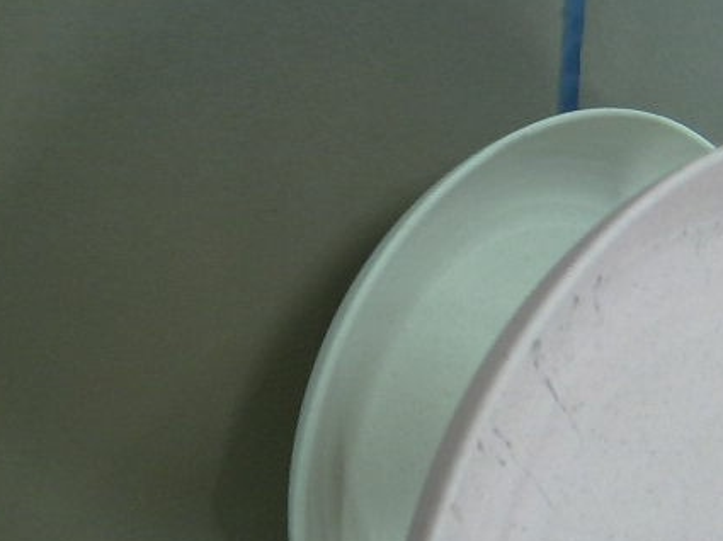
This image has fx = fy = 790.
the surface at (x=189, y=84) range from camera ... 20.8 cm
the surface at (x=580, y=417) observed depth ... 18.9 cm
the surface at (x=606, y=79) camera range ... 29.0 cm
depth reading for the surface at (x=116, y=512) ... 21.2 cm
the surface at (x=553, y=75) distance from lens ... 27.6 cm
